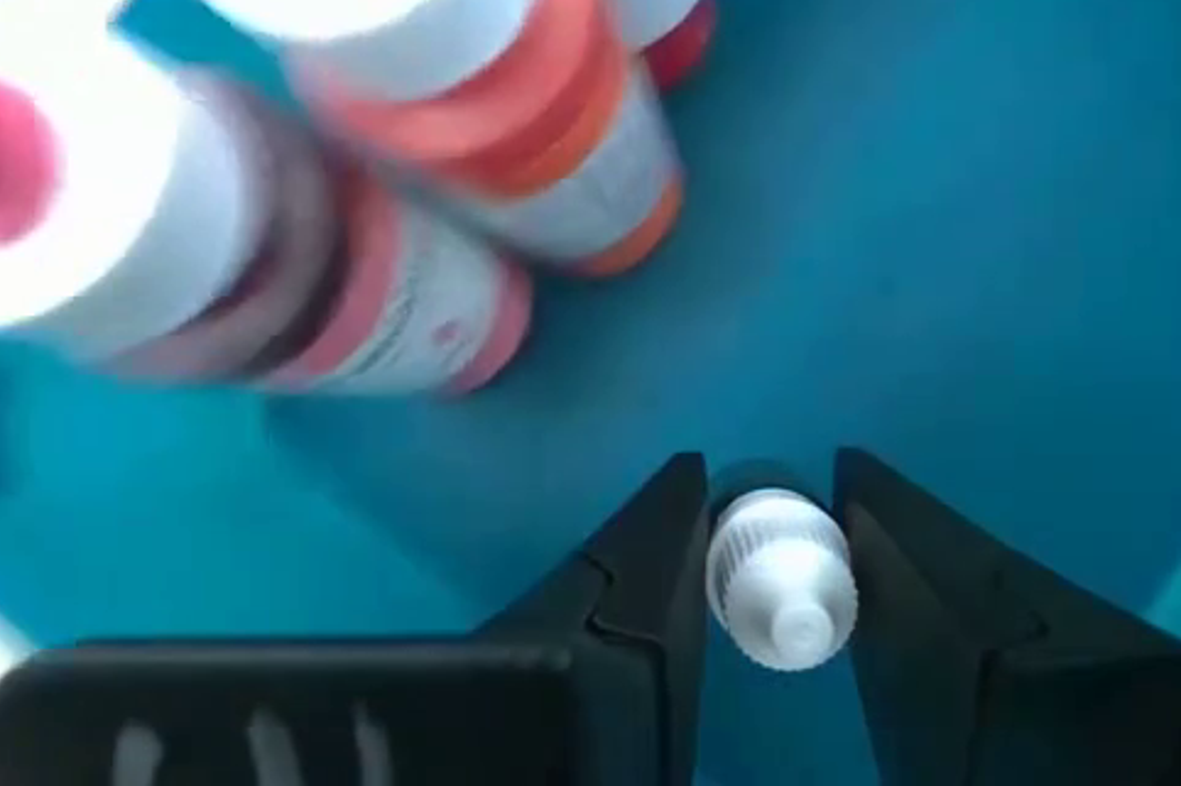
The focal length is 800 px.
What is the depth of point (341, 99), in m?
0.076
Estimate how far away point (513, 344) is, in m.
0.151
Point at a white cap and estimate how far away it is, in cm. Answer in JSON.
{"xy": [780, 576], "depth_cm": 8.2}
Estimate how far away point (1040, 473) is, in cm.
14.9
